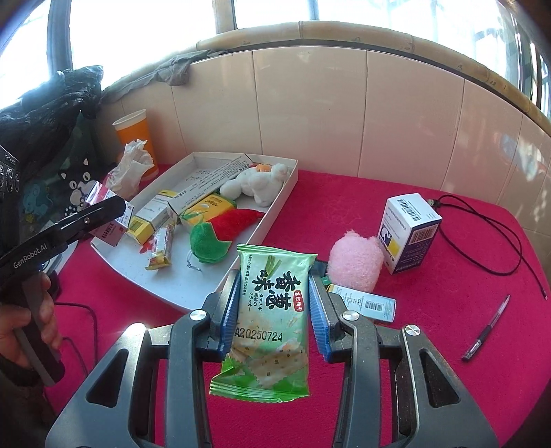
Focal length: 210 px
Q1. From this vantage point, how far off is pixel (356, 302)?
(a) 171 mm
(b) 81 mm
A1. a

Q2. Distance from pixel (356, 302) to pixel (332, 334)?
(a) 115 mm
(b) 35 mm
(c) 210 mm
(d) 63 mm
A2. a

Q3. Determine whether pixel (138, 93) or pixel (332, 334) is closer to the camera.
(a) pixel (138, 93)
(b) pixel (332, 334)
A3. b

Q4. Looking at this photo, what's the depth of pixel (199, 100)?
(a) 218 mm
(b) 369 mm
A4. b

